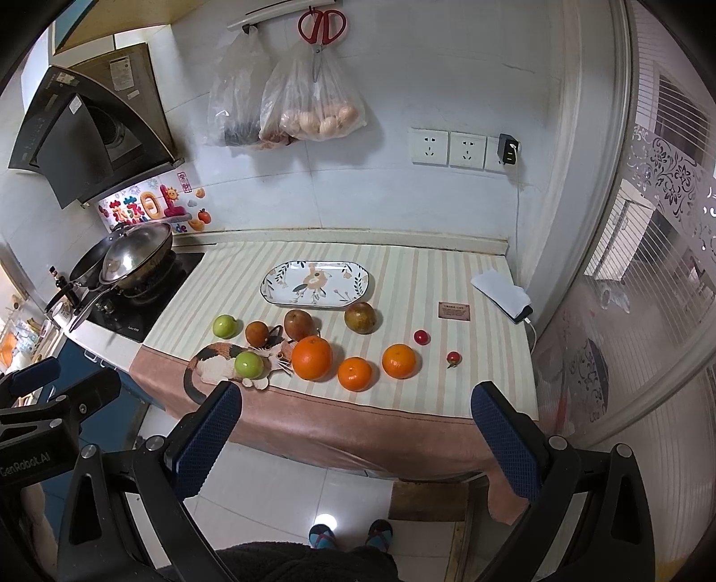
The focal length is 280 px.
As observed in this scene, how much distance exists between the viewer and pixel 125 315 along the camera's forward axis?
2.302 feet

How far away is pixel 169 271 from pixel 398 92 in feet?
2.781

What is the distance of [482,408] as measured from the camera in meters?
0.098

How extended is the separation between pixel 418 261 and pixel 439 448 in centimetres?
48.2

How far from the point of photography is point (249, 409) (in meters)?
0.481

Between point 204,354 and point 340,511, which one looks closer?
point 204,354

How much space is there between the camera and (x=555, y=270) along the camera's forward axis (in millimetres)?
555

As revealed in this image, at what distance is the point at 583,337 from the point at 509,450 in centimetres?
59.9

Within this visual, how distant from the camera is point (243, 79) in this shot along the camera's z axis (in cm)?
39.7

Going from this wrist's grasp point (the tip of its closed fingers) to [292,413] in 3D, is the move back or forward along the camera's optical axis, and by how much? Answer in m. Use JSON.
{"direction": "forward", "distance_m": 0.343}

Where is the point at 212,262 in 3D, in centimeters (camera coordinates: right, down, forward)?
(-47.7, -14.0, 82.8)

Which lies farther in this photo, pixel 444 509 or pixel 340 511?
pixel 340 511

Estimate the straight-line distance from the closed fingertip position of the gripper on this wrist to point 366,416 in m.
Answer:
0.366

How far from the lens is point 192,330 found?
634 millimetres

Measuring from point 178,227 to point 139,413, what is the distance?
3.805ft

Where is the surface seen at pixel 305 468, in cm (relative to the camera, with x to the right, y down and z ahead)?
(-22.1, 72.5, 105.2)

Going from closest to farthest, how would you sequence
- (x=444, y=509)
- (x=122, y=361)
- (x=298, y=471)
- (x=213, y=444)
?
(x=213, y=444), (x=122, y=361), (x=444, y=509), (x=298, y=471)

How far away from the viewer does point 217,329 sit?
1.892 feet

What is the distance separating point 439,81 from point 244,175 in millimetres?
582

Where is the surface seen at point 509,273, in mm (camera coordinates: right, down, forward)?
(414, -84, 665)

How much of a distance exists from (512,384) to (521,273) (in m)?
0.332

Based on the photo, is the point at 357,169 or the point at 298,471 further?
the point at 298,471

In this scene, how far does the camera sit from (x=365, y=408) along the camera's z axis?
46.9 centimetres

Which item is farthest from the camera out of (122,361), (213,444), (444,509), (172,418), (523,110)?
(172,418)

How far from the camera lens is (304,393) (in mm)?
501

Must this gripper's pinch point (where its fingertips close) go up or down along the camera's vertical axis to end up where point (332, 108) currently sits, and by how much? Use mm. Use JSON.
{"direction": "up", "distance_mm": 440}

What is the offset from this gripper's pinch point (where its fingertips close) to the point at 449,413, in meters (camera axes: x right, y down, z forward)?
(0.165, 0.158, 0.315)
